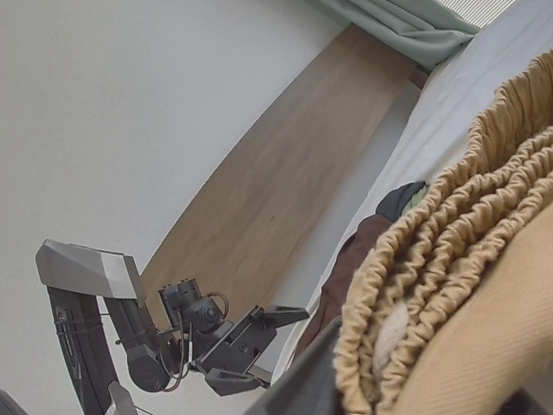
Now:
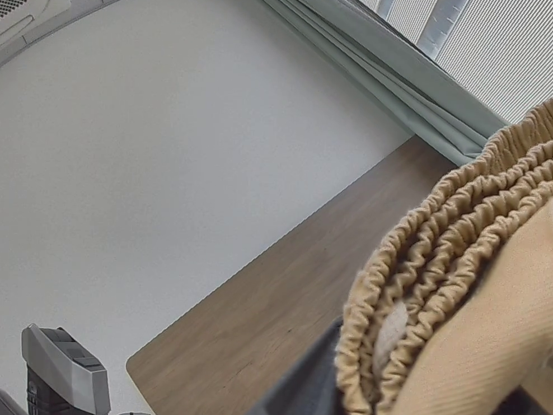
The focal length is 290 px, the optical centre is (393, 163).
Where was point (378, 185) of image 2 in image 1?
[322, 73]
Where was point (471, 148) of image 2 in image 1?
[405, 28]
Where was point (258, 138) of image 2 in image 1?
[196, 50]
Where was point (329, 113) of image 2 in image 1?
[262, 14]
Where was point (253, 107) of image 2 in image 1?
[183, 22]
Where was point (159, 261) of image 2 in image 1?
[129, 190]
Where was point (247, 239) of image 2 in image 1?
[210, 145]
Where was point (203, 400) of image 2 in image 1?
hidden
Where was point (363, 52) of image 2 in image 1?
out of view
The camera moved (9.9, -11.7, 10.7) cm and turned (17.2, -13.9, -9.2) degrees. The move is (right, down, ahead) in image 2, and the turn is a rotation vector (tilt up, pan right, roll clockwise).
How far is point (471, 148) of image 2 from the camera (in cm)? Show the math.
Match in image 1: (405, 28)
Lens distortion: too large to triangulate
Depth by eye ≈ 114.7 cm
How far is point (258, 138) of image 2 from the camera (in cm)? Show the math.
Match in image 1: (196, 50)
Lens distortion: too large to triangulate
Depth by eye ≈ 116.0 cm
